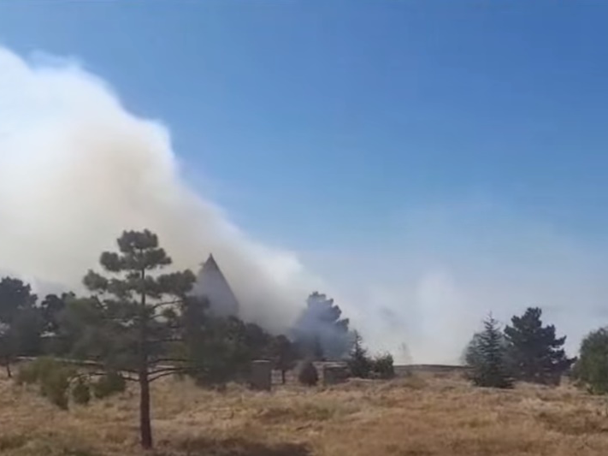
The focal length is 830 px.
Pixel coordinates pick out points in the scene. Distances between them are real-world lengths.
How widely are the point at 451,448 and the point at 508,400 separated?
15.1 metres

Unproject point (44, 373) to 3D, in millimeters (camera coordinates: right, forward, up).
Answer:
(-9131, 29232, -5125)

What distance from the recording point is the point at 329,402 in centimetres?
3977

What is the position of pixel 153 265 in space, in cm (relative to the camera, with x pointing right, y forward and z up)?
(-554, 3052, -139)

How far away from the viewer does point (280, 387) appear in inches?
2071

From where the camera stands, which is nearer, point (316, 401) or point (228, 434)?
point (228, 434)

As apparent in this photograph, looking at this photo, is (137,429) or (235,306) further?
(235,306)

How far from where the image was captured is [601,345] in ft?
209

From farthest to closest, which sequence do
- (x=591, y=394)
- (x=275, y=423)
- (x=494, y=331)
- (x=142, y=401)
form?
1. (x=494, y=331)
2. (x=591, y=394)
3. (x=275, y=423)
4. (x=142, y=401)

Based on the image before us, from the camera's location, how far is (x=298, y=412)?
3672 cm

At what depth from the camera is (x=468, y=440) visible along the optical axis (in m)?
28.8

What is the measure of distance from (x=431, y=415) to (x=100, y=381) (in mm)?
14301

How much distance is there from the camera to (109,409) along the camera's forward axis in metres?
38.0

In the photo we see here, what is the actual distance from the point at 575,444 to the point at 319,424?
10.4 meters

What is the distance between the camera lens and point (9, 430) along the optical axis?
2874cm

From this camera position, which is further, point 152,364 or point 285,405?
point 285,405

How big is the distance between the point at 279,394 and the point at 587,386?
27348 millimetres

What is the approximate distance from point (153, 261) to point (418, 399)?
18.1 meters

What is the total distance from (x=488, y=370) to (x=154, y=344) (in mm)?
35876

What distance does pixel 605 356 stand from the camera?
59.4 meters

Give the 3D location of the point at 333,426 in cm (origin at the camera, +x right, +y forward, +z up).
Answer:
(119, 3302, -792)

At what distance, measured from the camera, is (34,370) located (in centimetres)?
2956

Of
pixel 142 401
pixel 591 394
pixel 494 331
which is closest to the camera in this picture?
pixel 142 401
